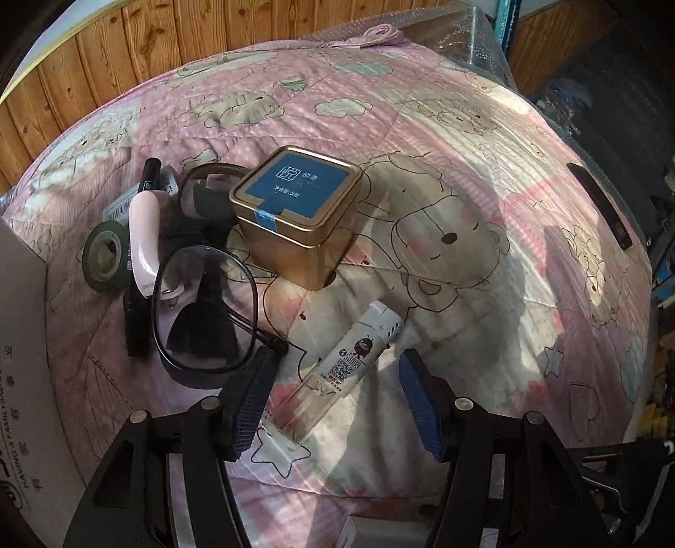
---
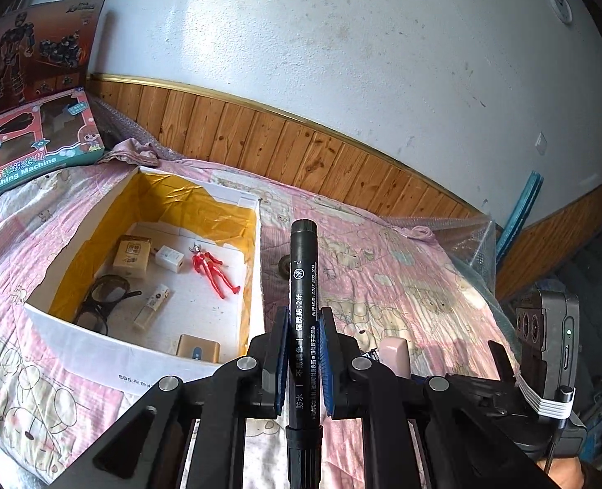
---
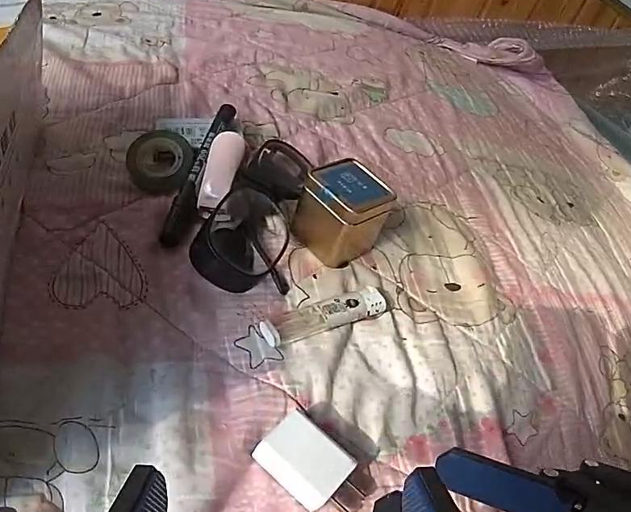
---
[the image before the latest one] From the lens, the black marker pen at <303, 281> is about 117 millimetres away.
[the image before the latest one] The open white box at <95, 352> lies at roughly 147 millimetres from the camera.
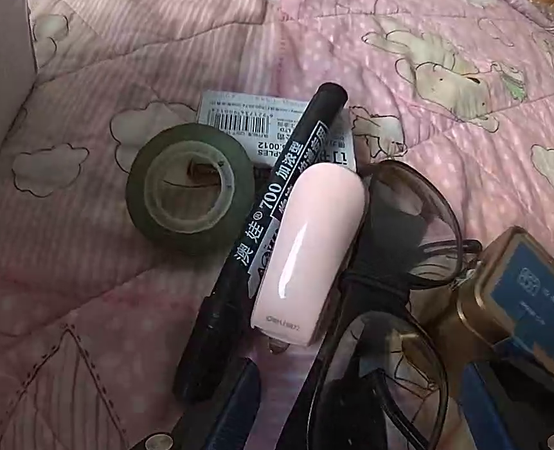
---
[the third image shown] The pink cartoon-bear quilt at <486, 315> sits 349 millimetres from the camera.
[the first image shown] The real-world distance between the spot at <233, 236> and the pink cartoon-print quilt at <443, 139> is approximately 225 millimetres.
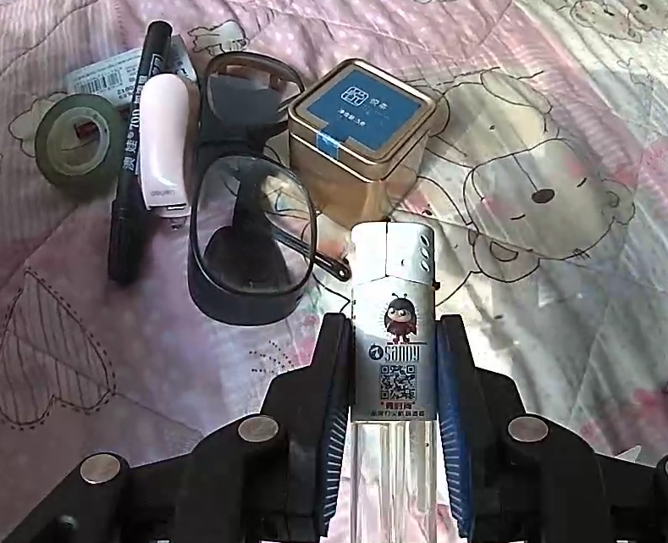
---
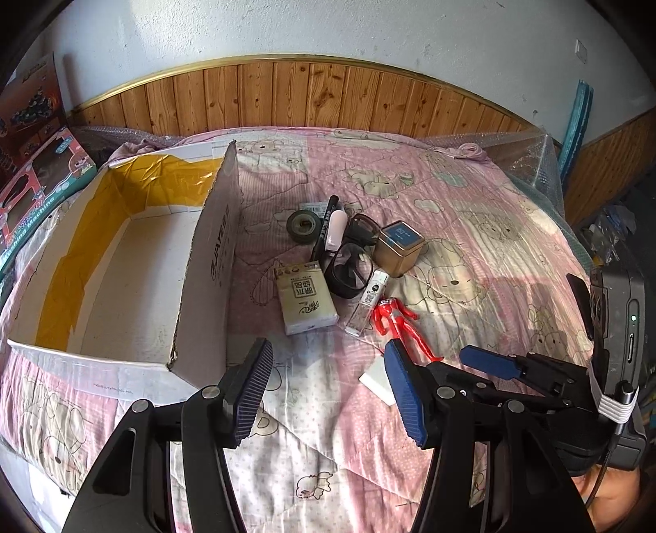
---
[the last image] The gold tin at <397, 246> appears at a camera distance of 294 millimetres.
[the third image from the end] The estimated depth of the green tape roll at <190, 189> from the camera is 154 millimetres.
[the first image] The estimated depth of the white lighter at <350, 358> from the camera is 115 millimetres.
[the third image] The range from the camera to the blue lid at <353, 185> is 327 millimetres.
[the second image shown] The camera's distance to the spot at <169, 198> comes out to 393 millimetres.
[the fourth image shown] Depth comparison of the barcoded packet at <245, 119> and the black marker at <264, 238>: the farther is the barcoded packet.
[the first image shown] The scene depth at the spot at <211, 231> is 128 millimetres.
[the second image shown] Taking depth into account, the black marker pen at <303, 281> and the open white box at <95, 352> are 191 millimetres apart.
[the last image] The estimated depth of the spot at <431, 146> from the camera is 667 millimetres.
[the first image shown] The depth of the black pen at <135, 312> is 110 millimetres.
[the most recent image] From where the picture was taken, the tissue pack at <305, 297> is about 262 millimetres away.
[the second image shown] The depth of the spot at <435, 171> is 814 millimetres.
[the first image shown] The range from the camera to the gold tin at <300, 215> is 98 millimetres.
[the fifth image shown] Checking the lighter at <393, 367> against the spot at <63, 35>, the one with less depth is the lighter at <393, 367>.
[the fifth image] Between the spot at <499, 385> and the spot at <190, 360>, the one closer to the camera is the spot at <499, 385>.
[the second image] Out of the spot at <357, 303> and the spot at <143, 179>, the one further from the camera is the spot at <357, 303>.
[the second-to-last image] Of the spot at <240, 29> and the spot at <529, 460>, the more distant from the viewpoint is the spot at <240, 29>.
